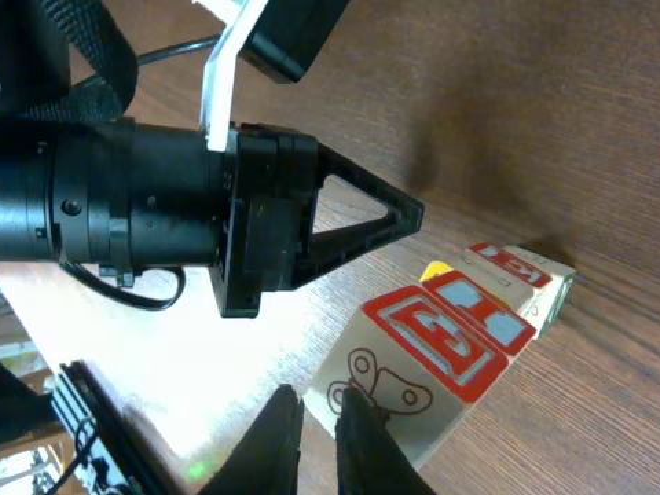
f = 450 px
**Question:** Is it point (x=84, y=24) or point (x=226, y=382) that's closer to the camera?
**Answer:** Point (x=84, y=24).

**Question:** Give me the difference in range between point (x=134, y=433) and point (x=616, y=26), the first being farther.
**Answer:** About 25.4 cm.

**Question:** Tell me the distance from the camera to point (x=172, y=403).
**Answer:** About 40.4 cm.

**Question:** camera to point (x=586, y=279) distance pls
**Answer:** About 20.3 cm.

**Question:** Along the viewing direction, how far away is point (x=574, y=68)?
**Answer:** About 20.3 cm.

**Question:** How much is the distance from point (x=574, y=68) to point (x=586, y=279)?
**Answer:** About 9.6 cm.

